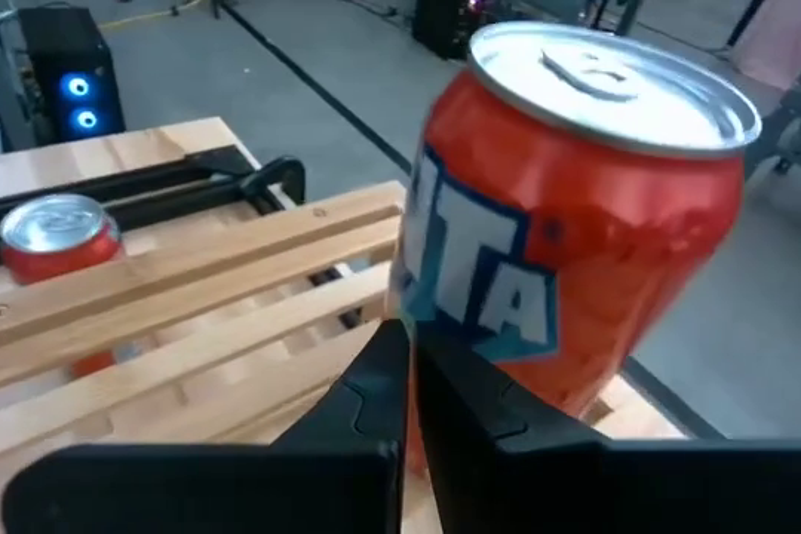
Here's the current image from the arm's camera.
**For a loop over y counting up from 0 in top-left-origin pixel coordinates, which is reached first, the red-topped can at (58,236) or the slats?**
The red-topped can.

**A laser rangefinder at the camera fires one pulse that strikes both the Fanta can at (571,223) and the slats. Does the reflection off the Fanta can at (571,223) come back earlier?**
Yes.

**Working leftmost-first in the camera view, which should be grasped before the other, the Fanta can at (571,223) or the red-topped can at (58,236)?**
The red-topped can.

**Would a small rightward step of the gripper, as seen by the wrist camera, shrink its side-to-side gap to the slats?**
No.

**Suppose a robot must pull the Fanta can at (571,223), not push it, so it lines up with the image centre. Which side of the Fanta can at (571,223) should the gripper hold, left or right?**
Left.

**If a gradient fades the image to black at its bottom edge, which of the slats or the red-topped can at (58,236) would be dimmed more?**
The slats.

